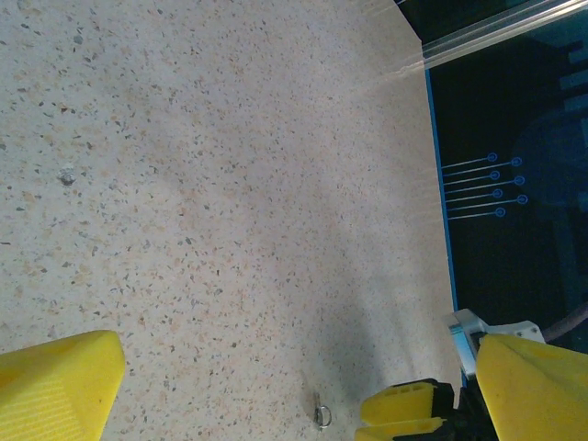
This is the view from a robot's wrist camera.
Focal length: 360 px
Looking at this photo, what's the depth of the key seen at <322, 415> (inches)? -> 11.6 in.
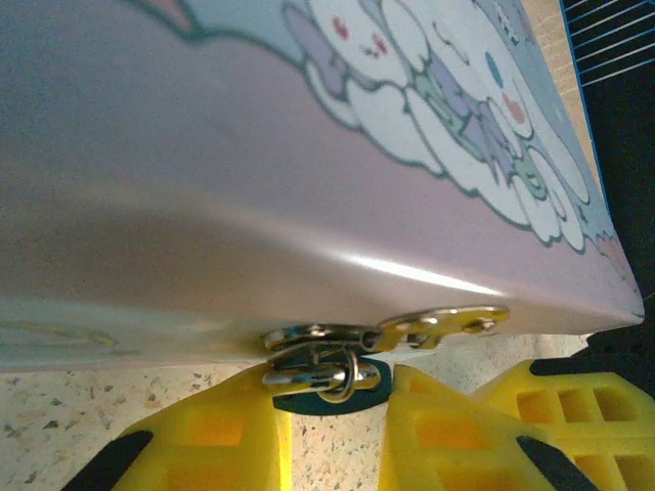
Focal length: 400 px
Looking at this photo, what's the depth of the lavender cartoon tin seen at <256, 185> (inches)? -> 1.3 in.
